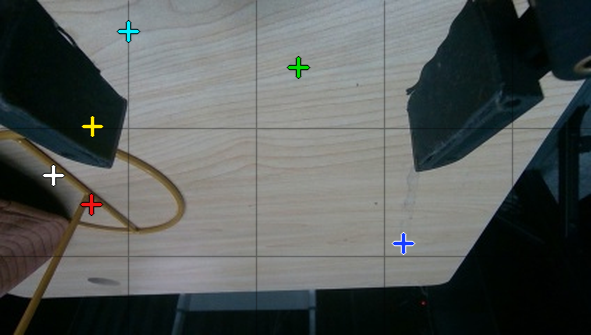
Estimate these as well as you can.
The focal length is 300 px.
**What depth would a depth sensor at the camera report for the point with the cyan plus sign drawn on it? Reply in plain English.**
It's 5.7 inches away.

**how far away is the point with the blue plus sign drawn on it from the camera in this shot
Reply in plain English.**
Close to 13.9 inches.

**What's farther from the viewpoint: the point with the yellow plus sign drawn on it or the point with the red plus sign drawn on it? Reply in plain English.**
The point with the red plus sign drawn on it is the more distant one.

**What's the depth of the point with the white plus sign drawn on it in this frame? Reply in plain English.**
Estimated at 9.7 inches.

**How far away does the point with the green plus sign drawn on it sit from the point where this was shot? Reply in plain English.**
Roughly 6.3 inches.

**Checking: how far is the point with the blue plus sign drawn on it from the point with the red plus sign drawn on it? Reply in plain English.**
~13.1 inches

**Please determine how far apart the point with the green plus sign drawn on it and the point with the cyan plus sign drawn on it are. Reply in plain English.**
Roughly 3.3 inches.

